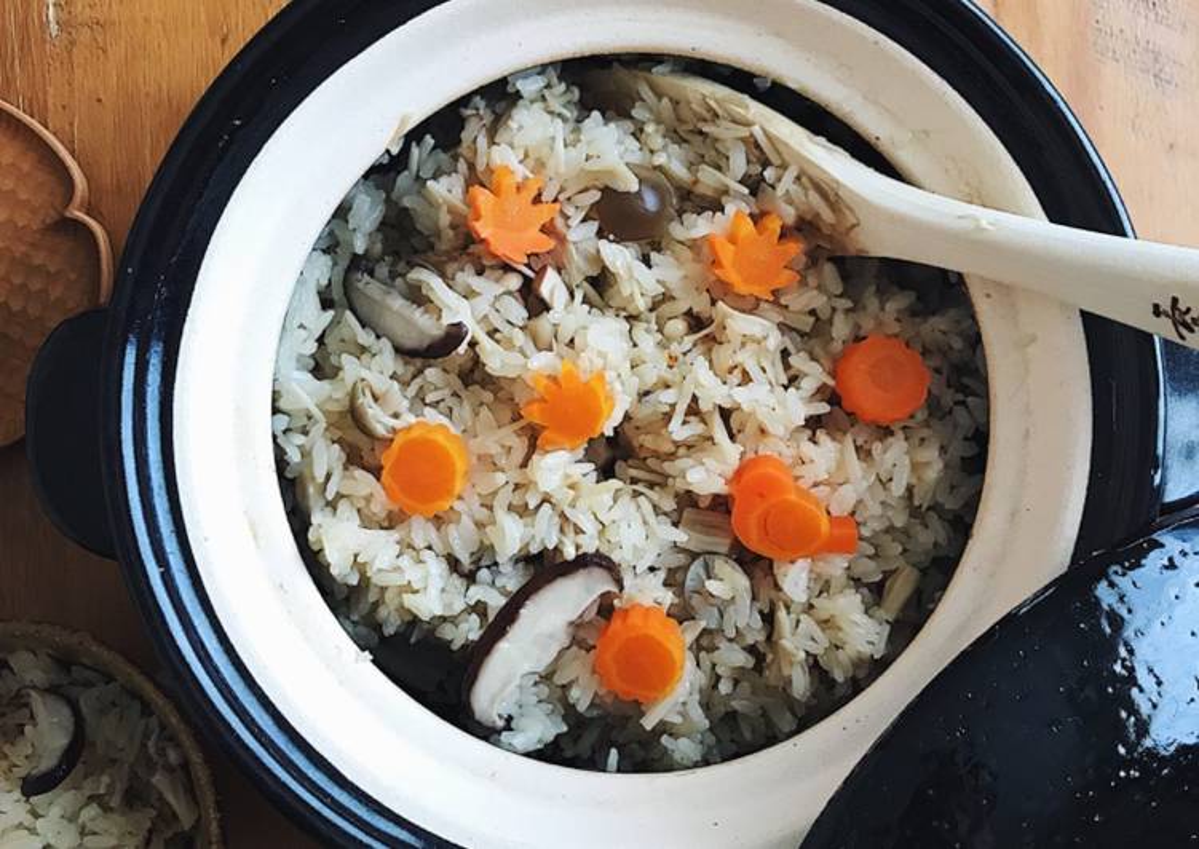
Question: how far the sliced mushroom located at (x=532, y=632) from the pot handle located at (x=71, y=431)
Measure in centimetres.
Answer: 13.4

Question: What's the range from the camera to the sliced mushroom located at (x=532, y=632), in centimetres?
Answer: 60.7

Question: From the camera, how far is the pot handle located at (x=71, y=431), in centimetres?
Answer: 59.2

Question: Pixel (x=653, y=473) and pixel (x=162, y=233): distance, in centimetres?
Answer: 15.2

Question: I want to know how far pixel (x=162, y=233) is from the camera. Measure in centimetres.
Answer: 56.6

Question: Say the depth of pixel (x=888, y=428). Measure in centimetres.
Answer: 63.3

Question: Along the viewing direction, how far away is pixel (x=653, y=473), in centimetres?
Answer: 62.7

Question: Is the gap between the camera and pixel (x=297, y=462) smaller than 30 cm? Answer yes or no.
Answer: No.

